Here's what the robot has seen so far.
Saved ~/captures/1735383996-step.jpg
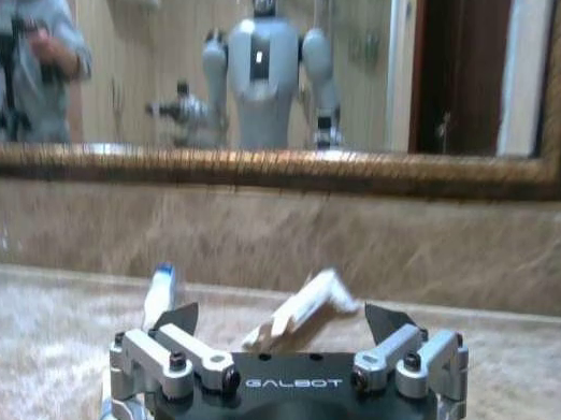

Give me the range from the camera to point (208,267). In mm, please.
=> 587
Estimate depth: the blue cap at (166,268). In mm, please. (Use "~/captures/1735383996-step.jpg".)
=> 547
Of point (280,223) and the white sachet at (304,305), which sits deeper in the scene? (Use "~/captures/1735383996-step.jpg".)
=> point (280,223)
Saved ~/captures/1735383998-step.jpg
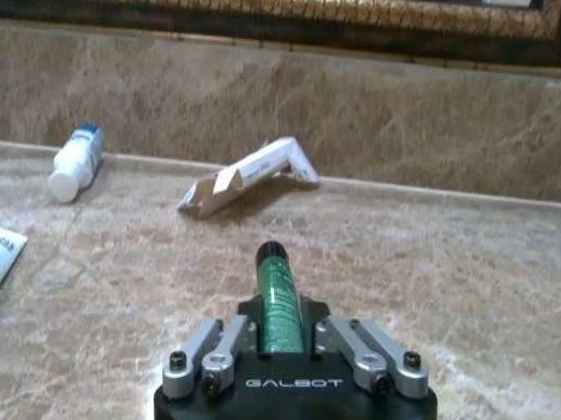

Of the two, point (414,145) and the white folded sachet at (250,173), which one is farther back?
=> point (414,145)
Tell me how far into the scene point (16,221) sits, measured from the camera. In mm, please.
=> 312
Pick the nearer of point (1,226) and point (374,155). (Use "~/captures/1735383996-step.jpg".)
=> point (374,155)
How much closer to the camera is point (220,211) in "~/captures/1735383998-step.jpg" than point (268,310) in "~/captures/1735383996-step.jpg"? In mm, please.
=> 162
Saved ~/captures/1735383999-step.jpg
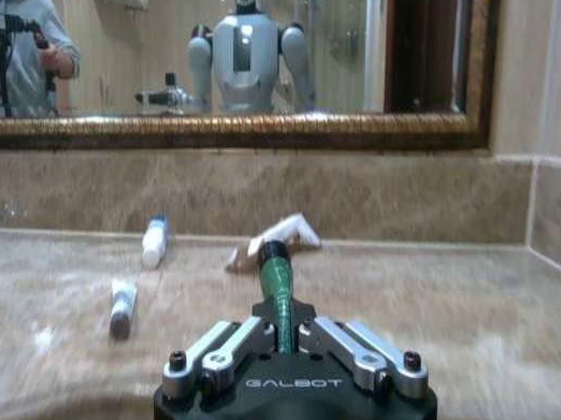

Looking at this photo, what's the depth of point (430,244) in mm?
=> 650
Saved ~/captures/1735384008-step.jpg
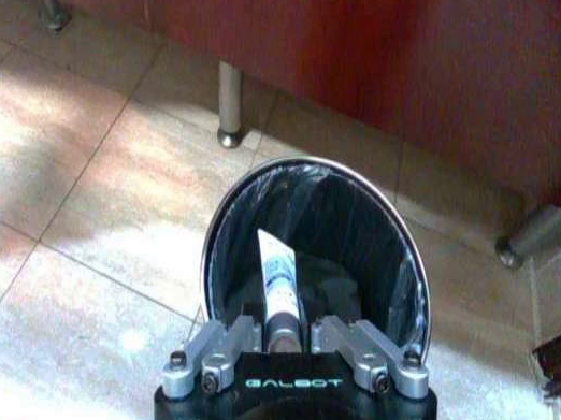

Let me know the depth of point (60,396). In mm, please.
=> 502
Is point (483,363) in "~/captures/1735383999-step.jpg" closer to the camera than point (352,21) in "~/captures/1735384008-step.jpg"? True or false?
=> true
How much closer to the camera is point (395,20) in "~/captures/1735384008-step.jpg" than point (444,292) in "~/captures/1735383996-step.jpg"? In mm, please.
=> 102
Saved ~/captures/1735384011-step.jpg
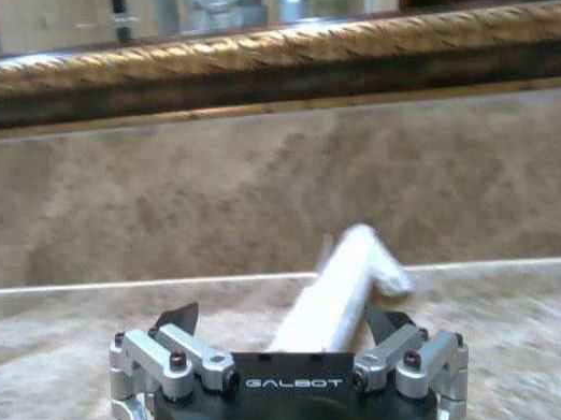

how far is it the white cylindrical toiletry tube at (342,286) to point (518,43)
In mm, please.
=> 211
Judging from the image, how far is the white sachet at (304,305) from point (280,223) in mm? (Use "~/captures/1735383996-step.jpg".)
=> 139
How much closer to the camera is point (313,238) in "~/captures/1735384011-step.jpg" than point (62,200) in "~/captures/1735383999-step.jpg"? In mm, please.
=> 348
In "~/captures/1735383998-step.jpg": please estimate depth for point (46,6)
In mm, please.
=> 434
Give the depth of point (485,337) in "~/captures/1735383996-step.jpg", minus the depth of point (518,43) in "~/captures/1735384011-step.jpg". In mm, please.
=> 196
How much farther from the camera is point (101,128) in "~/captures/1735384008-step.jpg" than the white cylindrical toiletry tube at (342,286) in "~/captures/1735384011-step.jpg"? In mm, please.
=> 458
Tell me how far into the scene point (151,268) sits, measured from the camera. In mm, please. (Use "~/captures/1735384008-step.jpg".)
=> 603
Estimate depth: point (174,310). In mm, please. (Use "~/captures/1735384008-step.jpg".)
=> 579
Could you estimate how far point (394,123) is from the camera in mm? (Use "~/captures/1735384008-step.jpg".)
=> 540
